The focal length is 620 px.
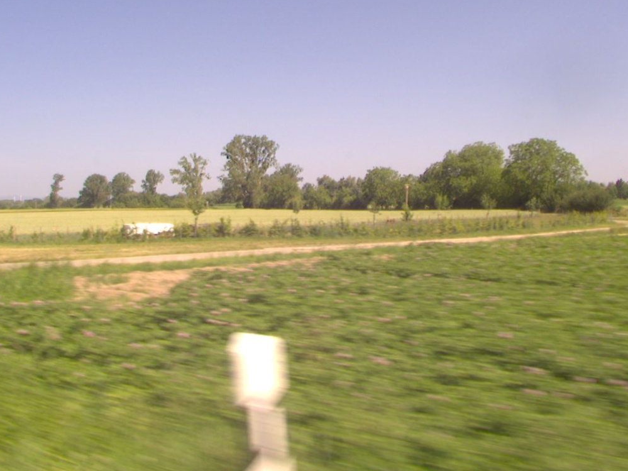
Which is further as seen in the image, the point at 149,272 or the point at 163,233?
the point at 163,233

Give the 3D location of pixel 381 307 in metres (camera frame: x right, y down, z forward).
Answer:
(0.96, 0.99, 8.93)

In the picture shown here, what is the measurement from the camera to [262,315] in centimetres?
890

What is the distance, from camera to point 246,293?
33.7 feet

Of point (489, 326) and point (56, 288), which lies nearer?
point (489, 326)

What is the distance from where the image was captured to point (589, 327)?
757 centimetres

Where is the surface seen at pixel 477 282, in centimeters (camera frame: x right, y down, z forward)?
(347, 96, 1329)

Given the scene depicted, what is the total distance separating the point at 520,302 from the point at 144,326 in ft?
20.1

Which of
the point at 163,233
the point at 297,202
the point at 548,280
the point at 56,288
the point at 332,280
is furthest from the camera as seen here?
the point at 297,202

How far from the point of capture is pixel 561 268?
16524mm

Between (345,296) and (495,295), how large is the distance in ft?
9.12

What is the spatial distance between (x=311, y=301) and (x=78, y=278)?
361 inches

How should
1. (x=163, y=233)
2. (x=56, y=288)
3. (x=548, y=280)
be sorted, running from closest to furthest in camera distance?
(x=56, y=288), (x=548, y=280), (x=163, y=233)

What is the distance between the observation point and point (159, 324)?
8908mm

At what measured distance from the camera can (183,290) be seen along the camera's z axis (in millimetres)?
10793

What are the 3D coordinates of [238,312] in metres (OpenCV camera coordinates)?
(-1.14, 1.11, 9.33)

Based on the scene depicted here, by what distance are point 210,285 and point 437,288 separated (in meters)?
4.28

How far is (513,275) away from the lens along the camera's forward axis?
1607cm

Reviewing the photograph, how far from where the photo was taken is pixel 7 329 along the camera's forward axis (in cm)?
708

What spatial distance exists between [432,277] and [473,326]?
5.74 m

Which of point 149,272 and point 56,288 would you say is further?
point 149,272

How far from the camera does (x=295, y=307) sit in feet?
34.9

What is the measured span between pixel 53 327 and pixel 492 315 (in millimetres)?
5875
